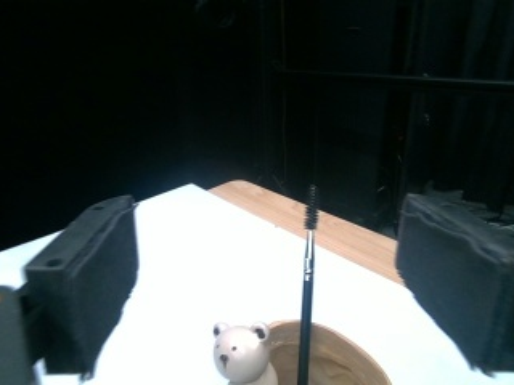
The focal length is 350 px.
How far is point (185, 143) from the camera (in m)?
1.145
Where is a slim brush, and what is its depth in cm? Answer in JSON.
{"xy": [307, 337], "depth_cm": 18.2}
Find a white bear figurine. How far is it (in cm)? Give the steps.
Pixel: (241, 350)
Endpoints: (214, 353), (269, 353)
Size in the image = 269 - 214 = 55 px
True size ≈ 2.6 cm
Depth = focal length * true size / size in the image = 350 * 2.6 / 55 = 16.5 cm
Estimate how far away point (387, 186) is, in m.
1.518
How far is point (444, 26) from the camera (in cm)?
145.4
